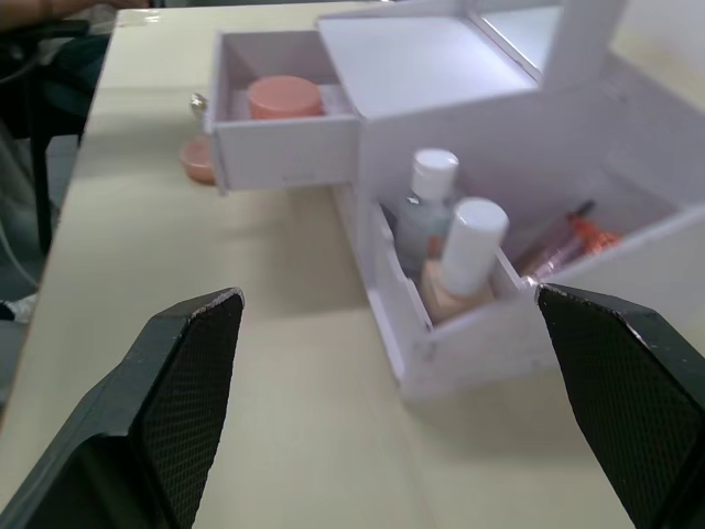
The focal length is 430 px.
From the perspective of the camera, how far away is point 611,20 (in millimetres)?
232

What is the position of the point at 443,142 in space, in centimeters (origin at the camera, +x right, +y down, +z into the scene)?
(5.4, -7.2, 26.5)

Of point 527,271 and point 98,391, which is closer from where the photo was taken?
point 98,391

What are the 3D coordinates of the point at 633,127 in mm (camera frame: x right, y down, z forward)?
(183, -88, 283)

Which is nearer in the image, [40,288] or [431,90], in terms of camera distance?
[431,90]

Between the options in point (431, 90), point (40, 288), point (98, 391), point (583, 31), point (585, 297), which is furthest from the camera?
point (40, 288)

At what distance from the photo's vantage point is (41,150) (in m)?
1.06

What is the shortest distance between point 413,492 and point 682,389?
198mm

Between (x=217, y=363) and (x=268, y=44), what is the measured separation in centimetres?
33.0

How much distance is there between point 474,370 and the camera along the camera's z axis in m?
0.25

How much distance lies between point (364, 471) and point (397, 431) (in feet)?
0.10

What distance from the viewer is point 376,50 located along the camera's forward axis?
0.31 meters

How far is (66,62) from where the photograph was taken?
37.41 inches

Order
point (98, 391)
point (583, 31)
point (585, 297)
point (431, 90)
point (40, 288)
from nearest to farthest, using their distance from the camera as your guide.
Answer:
point (98, 391) < point (585, 297) < point (583, 31) < point (431, 90) < point (40, 288)

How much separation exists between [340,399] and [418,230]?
11.0cm

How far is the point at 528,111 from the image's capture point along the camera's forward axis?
26.4 cm

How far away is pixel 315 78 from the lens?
37.0cm

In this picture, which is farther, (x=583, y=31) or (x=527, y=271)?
(x=527, y=271)

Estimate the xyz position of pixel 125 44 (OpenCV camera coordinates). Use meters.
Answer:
(-0.311, -0.292, 0.581)

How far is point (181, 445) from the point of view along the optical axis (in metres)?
0.07

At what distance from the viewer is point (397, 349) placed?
0.883 feet

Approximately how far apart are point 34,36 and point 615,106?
1.06 metres

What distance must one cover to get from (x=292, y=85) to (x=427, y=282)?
0.19 m
